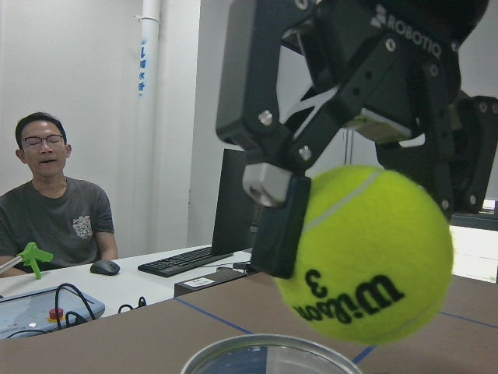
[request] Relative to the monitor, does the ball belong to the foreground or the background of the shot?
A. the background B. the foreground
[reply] B
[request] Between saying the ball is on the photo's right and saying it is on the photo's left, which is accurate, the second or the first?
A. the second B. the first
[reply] B
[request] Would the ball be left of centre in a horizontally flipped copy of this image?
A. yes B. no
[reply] A
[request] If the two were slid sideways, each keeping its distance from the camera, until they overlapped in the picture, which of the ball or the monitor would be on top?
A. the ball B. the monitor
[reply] A
